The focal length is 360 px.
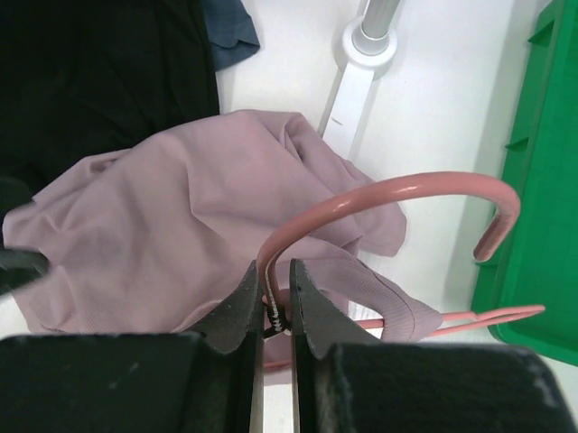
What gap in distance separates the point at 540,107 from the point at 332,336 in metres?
0.34

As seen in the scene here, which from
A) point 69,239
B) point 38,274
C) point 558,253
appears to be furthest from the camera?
point 558,253

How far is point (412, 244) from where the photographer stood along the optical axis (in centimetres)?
34.5

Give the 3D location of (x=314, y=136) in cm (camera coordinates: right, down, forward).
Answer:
(2.3, -7.5, 31.9)

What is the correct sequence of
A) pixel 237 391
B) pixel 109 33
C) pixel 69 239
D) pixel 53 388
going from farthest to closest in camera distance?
pixel 109 33, pixel 69 239, pixel 237 391, pixel 53 388

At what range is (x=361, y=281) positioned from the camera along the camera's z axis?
0.20 metres

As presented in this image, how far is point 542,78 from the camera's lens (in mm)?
337

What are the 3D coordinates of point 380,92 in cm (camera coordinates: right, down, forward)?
(9.5, -13.1, 36.4)

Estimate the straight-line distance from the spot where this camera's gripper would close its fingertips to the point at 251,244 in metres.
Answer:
0.15

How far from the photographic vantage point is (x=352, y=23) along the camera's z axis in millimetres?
343

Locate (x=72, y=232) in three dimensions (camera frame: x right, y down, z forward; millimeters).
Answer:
(-167, 10, 271)

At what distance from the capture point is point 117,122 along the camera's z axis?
29.4cm

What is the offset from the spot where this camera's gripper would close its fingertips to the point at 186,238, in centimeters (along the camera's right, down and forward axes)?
(-8.1, -0.4, 14.5)

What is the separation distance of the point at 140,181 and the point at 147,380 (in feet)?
0.90

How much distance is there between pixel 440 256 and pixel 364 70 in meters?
0.20

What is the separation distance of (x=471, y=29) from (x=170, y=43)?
1.042ft

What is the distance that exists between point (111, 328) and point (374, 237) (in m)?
0.23

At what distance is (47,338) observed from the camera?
0.03m

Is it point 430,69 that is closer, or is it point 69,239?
point 69,239

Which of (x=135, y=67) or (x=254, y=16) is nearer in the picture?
(x=135, y=67)

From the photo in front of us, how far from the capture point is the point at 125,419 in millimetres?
30

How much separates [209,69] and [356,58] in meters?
0.14

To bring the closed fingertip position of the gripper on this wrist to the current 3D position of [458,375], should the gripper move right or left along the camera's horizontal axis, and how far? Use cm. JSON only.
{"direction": "right", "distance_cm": 1.9}

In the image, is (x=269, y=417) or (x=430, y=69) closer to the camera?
(x=269, y=417)

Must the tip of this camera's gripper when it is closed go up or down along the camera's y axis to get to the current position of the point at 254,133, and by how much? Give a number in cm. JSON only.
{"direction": "up", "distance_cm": 9.7}

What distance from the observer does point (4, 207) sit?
148 mm

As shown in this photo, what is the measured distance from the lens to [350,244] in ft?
0.98
